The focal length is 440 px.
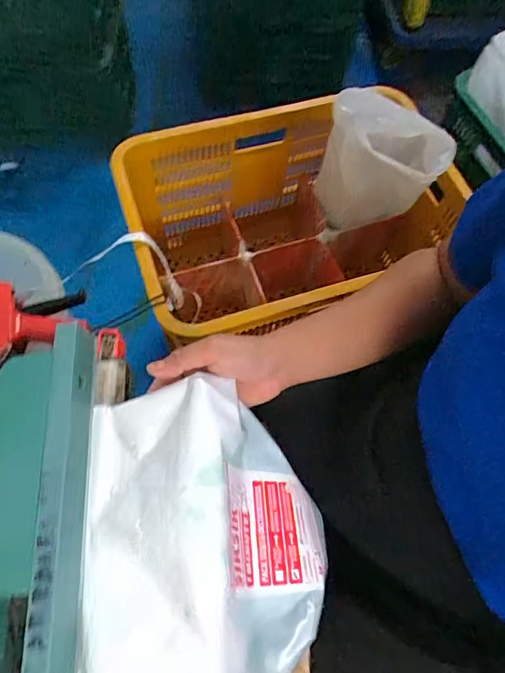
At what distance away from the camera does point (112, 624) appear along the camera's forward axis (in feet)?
0.961

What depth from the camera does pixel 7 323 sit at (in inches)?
22.44

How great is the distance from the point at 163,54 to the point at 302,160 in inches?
15.28

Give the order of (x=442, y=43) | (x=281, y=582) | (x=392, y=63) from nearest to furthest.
(x=281, y=582) → (x=392, y=63) → (x=442, y=43)

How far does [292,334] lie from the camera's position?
0.404 metres

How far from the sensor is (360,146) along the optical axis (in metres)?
0.755

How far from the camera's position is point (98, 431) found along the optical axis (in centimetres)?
39.8

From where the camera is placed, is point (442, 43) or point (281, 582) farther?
point (442, 43)

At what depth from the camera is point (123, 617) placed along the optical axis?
294 millimetres

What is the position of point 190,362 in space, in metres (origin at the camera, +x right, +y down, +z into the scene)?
(-0.053, 0.022, 0.380)

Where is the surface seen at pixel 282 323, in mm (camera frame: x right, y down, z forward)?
(44, -19, 650)

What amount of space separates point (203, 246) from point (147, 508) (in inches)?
27.77

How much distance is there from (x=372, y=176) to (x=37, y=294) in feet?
1.953

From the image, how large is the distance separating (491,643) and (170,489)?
29.4 centimetres

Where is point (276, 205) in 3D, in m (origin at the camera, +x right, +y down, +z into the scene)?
(0.050, -0.275, 0.936)

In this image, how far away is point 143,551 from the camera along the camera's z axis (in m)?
0.323

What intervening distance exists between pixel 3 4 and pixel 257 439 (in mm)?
1302

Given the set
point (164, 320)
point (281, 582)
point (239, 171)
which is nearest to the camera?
point (281, 582)

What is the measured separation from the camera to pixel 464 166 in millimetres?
827

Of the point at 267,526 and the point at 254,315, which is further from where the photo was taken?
the point at 254,315

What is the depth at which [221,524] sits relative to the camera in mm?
322

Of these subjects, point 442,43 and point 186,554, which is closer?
point 186,554

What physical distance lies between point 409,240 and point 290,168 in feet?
0.891
